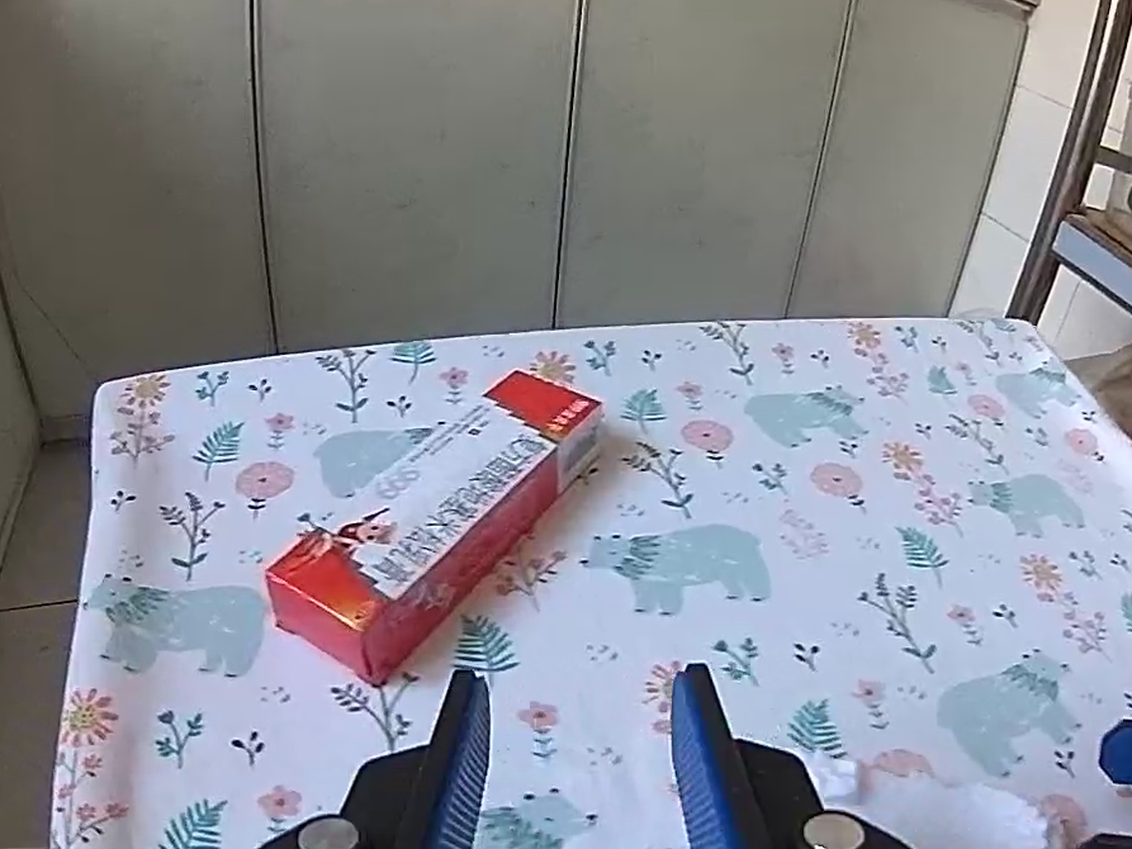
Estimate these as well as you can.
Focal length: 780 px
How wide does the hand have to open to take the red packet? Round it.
About 4 centimeters.
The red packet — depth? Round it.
About 21 centimeters.
